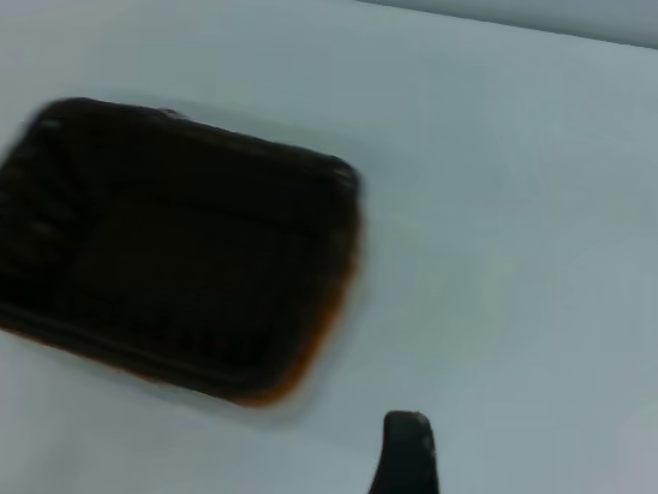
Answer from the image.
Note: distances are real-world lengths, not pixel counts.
The vector from pixel x=530, y=462 to pixel x=524, y=328 has a length of 11.1 cm.
The real-world distance between pixel x=159, y=221 and pixel x=132, y=185 is approximately 4.4 cm.
Measured from the camera, the closer of pixel x=530, y=462 and pixel x=551, y=71 is pixel x=530, y=462.
Relative to the camera, pixel x=524, y=328 sits at a depth of 63.2 cm.
The estimated distance from pixel x=551, y=71 to pixel x=561, y=113 is 4.8 cm.
The scene depth at pixel x=159, y=221 is 67.9 cm.
